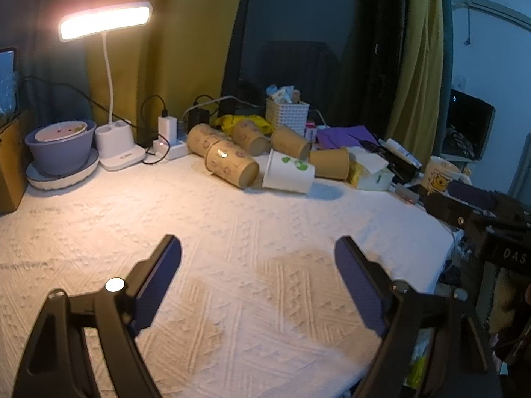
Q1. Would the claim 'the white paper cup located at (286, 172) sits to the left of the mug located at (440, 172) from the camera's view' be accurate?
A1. Yes

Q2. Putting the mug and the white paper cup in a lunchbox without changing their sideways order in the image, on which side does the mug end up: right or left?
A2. Right

